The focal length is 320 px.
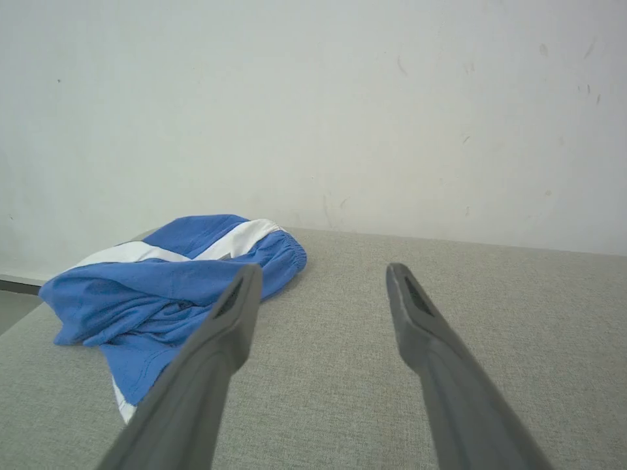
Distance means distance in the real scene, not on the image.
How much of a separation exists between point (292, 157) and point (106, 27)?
15.55 inches

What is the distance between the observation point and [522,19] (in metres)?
0.419

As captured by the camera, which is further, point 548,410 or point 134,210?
point 134,210

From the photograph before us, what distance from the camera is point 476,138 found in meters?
0.511

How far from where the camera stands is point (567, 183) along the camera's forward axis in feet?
1.675

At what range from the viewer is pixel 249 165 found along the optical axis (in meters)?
0.635

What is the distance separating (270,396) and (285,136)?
45.8 cm

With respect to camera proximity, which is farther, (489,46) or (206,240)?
(489,46)

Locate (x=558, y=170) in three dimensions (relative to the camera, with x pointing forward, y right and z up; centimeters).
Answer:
(50.4, 40.4, 10.7)

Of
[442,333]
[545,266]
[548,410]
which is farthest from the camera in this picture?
[545,266]

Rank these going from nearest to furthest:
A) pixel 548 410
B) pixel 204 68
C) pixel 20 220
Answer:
pixel 548 410 < pixel 204 68 < pixel 20 220

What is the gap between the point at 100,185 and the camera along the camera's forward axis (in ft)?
2.450

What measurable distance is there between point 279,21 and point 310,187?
0.279m

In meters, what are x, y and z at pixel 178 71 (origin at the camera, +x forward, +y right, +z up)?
(0.578, -0.240, 0.291)

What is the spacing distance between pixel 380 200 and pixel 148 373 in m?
0.469

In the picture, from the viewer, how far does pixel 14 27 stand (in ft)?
1.985

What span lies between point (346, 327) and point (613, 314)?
0.267 metres

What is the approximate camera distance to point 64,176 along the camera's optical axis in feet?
2.486

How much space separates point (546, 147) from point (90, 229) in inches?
39.06

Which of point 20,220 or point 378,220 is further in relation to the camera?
point 20,220

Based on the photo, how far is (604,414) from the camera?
8.22 inches

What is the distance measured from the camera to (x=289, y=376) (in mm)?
255

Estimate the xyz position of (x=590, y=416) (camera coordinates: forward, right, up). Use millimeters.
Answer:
(209, 192, -127)
